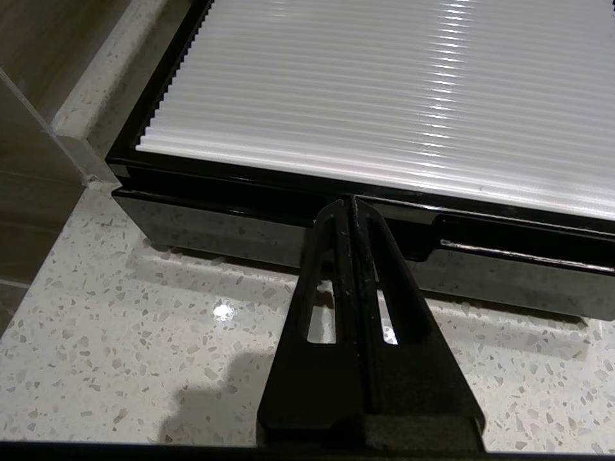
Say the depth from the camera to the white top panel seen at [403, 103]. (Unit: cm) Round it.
In camera coordinates, the white top panel seen at [403, 103] has a depth of 17 centimetres.
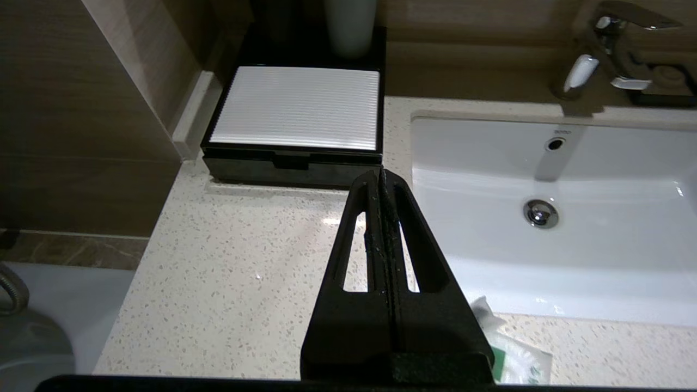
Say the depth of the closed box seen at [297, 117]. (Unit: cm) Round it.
In camera coordinates, the closed box seen at [297, 117] has a depth of 44 centimetres.
